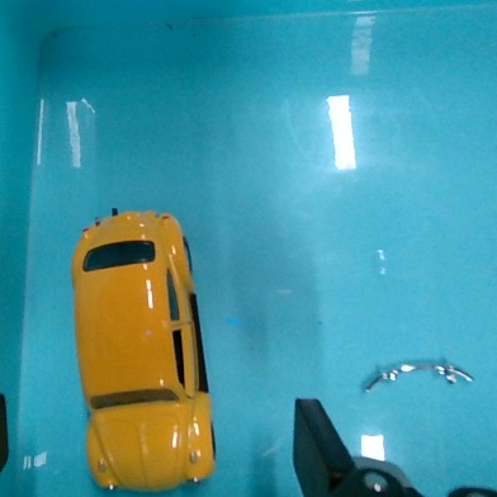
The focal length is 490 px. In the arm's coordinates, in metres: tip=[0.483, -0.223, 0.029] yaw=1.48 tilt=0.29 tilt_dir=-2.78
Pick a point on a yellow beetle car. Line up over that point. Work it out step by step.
Yellow beetle car: pixel (140, 345)
Going straight down, the gripper lands at: (156, 406)
Offset right in the picture ≈ -0.004 m
Offset up in the picture ≈ 0.022 m
Picture right, in the arm's axes = (cos(yaw), sin(yaw)) = (cos(1.48), sin(1.48)) = (0.091, 0.996)
Picture up, in the arm's axes = (-sin(yaw), cos(yaw)) = (-0.996, 0.091)
Move = offset right * picture right + offset up * picture up = -0.004 * (0.091, 0.996) + 0.022 * (-0.996, 0.091) = (-0.022, -0.002) m
Goal = tip + move = (0.483, -0.223) + (-0.022, -0.002) = (0.461, -0.225) m
Distance to move = sqrt((-0.022)^2 + (-0.002)^2) = 0.022 m
Lined up to begin with (within 0.02 m)? 0.022 >= 0.02, so no
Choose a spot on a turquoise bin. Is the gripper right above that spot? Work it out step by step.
Turquoise bin: pixel (351, 104)
Going straight down, the gripper lands at: (156, 406)
Offset right in the picture ≈ 0.079 m
Offset up in the picture ≈ 0.117 m
Picture right, in the arm's axes = (cos(yaw), sin(yaw)) = (cos(1.48), sin(1.48)) = (0.091, 0.996)
Picture up, in the arm's axes = (-sin(yaw), cos(yaw)) = (-0.996, 0.091)
Move = offset right * picture right + offset up * picture up = 0.079 * (0.091, 0.996) + 0.117 * (-0.996, 0.091) = (-0.109, 0.089) m
Goal = tip + move = (0.483, -0.223) + (-0.109, 0.089) = (0.374, -0.134) m
Distance to move = sqrt((-0.109)^2 + 0.089^2) = 0.141 m
Lined up (within 0.02 m)? 0.141 >= 0.02, so no
